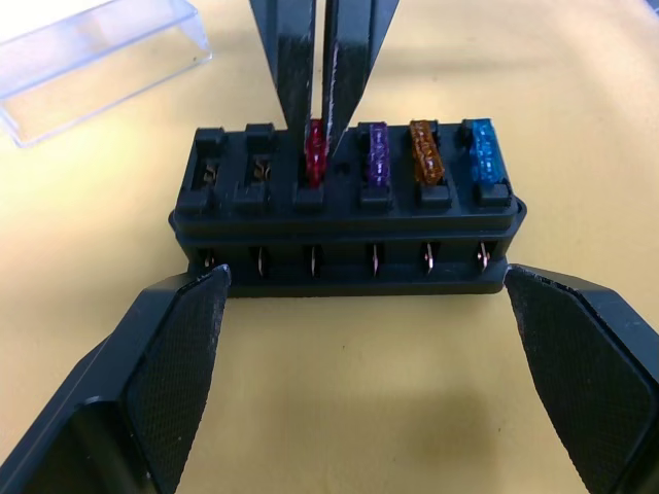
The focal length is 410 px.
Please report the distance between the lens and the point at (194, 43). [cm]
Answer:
Estimated at 20.7 centimeters.
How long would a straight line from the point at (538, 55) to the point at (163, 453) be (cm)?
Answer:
It comes to 21.5 centimeters.
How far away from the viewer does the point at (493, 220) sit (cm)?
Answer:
Looks like 10.7 centimeters.
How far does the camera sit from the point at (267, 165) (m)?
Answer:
Approximately 0.119 meters.
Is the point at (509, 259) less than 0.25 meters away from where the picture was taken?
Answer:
yes
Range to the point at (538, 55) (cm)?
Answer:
I'd estimate 18.9 centimeters.
